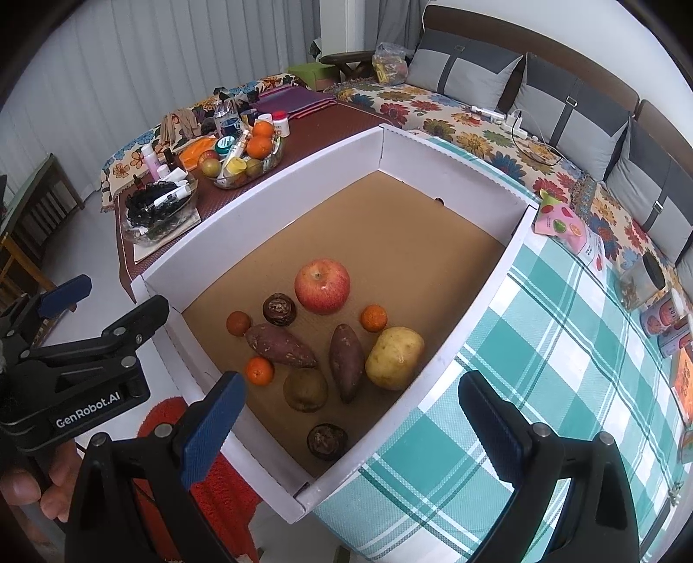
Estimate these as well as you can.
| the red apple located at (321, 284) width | 6.6 cm. |
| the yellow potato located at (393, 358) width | 4.7 cm. |
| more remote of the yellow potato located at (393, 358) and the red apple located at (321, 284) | The red apple. |
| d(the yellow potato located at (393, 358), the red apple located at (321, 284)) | 11.6 cm. |
